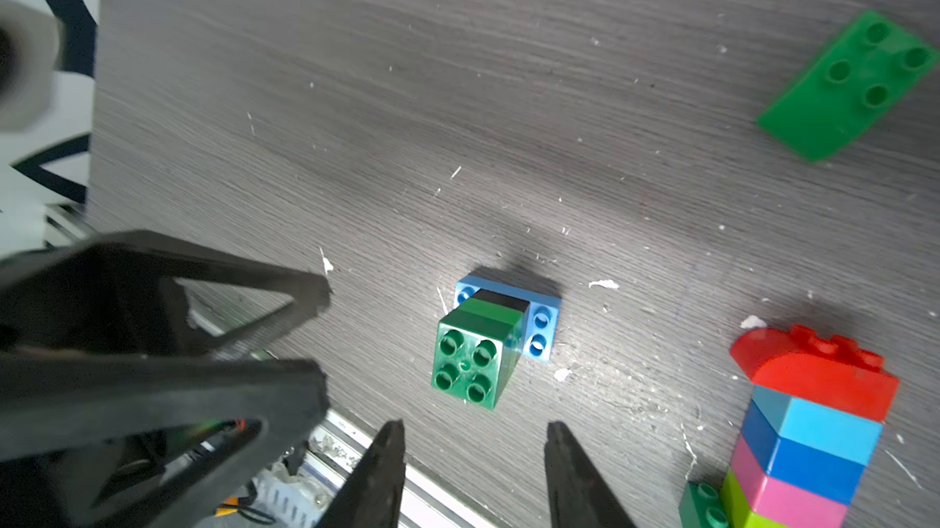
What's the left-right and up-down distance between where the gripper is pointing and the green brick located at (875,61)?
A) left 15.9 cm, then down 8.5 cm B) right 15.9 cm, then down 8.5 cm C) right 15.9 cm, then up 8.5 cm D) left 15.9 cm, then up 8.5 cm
C)
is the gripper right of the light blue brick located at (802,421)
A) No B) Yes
A)
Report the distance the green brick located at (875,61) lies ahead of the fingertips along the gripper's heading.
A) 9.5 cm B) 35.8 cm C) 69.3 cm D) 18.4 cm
A)
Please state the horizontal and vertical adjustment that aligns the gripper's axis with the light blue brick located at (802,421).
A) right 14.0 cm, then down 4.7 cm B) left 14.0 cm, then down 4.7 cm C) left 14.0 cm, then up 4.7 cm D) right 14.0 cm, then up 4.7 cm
A)
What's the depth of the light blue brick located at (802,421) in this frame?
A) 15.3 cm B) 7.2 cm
A)
